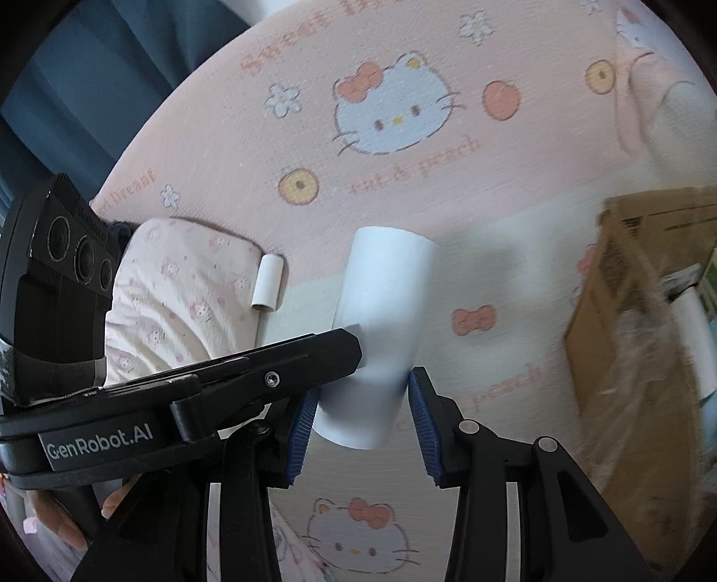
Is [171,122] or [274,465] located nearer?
[274,465]

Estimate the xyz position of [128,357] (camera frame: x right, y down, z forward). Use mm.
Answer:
(-367, 90, 316)

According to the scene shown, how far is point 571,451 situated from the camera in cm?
17.9

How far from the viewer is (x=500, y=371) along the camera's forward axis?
0.260 meters

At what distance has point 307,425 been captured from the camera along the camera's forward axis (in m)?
0.086

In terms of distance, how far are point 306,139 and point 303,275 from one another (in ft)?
0.734

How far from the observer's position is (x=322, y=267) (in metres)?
0.446

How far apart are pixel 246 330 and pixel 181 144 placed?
347 millimetres

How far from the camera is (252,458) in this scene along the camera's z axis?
0.060 metres

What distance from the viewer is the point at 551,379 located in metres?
0.228

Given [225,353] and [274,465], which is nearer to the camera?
[274,465]

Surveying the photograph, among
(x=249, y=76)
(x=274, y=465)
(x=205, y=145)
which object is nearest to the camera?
(x=274, y=465)

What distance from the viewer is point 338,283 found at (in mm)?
423

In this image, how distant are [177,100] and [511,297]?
1.900 feet

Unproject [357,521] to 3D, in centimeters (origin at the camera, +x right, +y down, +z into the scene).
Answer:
(-0.2, 24.2, 23.0)

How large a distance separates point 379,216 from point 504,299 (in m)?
0.227

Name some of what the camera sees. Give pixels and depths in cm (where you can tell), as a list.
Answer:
- patterned pillow (179, 291): 37.5 cm
- blue curtain (90, 67)
- small white tube (268, 283): 44.1 cm

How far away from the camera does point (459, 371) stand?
281mm
